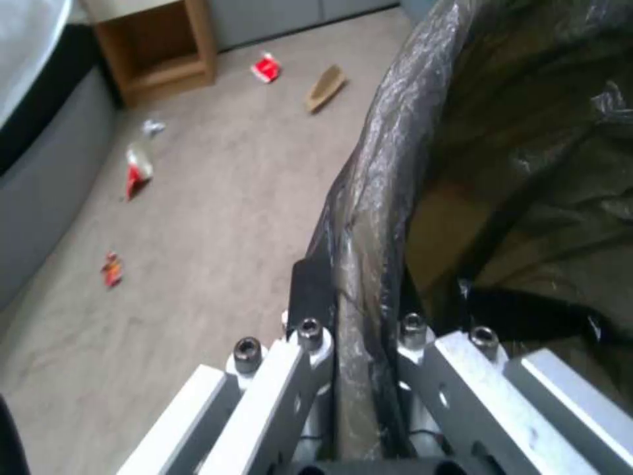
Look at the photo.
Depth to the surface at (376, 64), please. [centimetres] Approximately 130.5 centimetres.
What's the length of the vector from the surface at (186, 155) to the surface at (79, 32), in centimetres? Approximately 55.3 centimetres.
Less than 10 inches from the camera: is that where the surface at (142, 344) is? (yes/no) No.
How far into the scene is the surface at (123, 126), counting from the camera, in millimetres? Approximately 1339 millimetres.
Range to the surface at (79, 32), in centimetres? Approximately 117.1 centimetres.
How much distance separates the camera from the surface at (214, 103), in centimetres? Approximately 133.0 centimetres.
